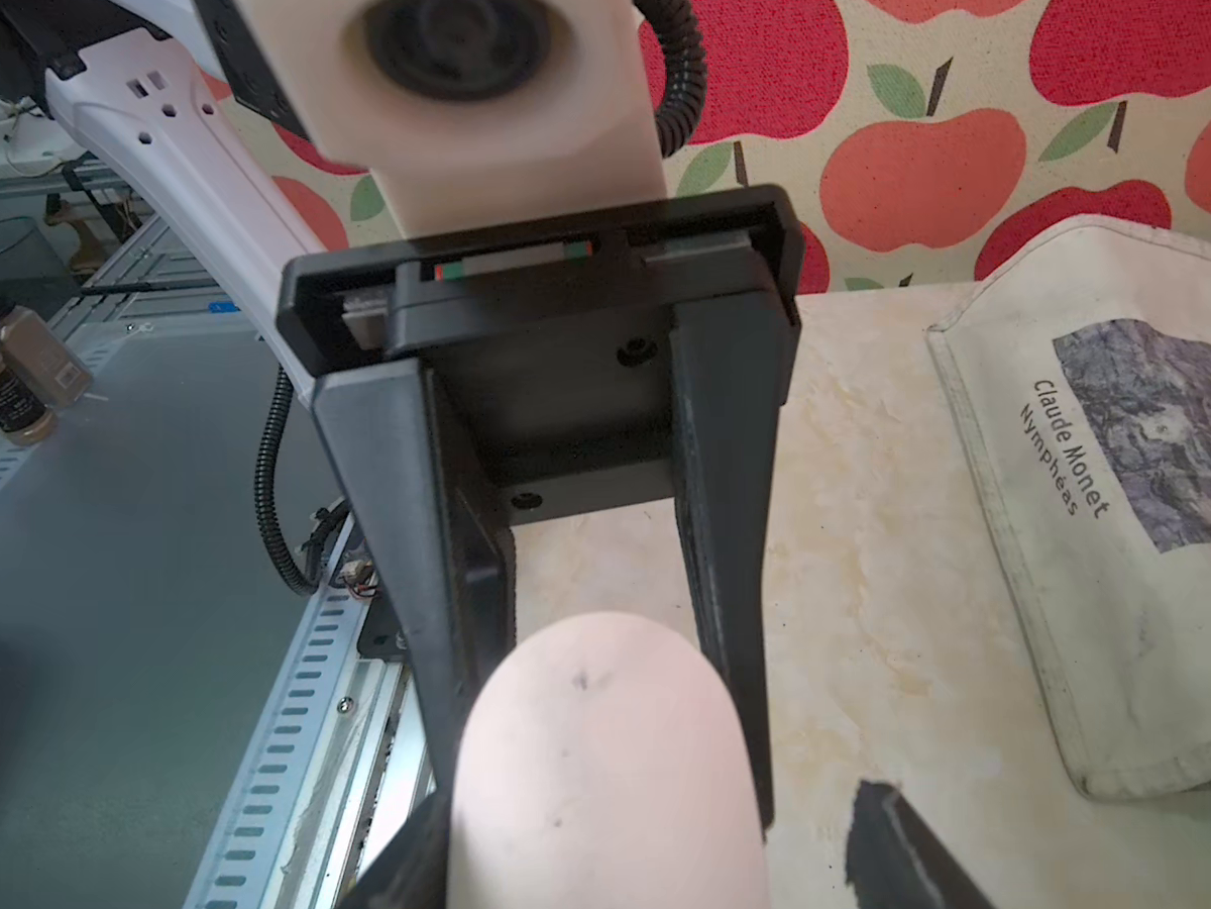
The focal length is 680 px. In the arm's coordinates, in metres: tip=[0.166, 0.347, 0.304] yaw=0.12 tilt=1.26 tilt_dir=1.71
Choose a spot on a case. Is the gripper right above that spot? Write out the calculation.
Case: at (607, 833)
Spot straight below the gripper: (656, 828)
Offset right in the image ≈ -0.006 m
Offset up in the image ≈ -0.005 m
Image right, in the arm's axes = (cos(yaw), sin(yaw)) = (cos(0.12), sin(0.12)) = (0.993, 0.120)
Image up, in the arm's axes = (-sin(yaw), cos(yaw)) = (-0.120, 0.993)
Move = offset right × image right + offset up × image up = -0.006 × (0.993, 0.120) + (-0.005) × (-0.120, 0.993) = (-0.005, -0.006) m
Goal = tip + move = (0.166, 0.347) + (-0.005, -0.006) = (0.161, 0.341) m
Length of the move = √((-0.005)² + (-0.006)²) = 0.008 m
Lined up (within 0.02 m)? 0.008 < 0.02, so yes
